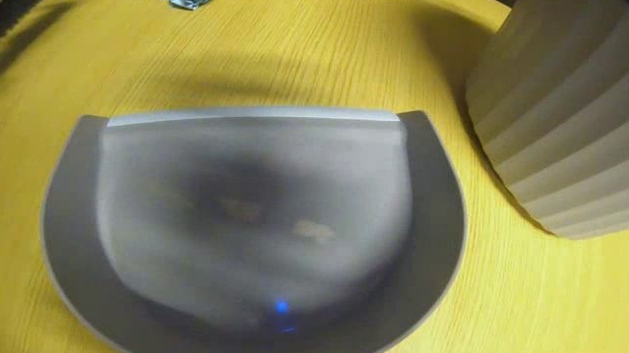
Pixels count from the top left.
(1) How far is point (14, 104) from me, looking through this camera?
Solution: 0.181 meters or so.
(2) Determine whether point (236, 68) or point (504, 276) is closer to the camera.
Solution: Point (504, 276) sits closer.
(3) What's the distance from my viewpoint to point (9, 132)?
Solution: That's 0.169 meters.
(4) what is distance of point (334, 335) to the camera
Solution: Point (334, 335) sits about 0.127 meters away.
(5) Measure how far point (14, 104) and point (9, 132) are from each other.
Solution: I get 0.039 meters.
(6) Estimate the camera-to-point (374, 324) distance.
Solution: About 0.125 meters.
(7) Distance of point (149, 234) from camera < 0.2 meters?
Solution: Yes.
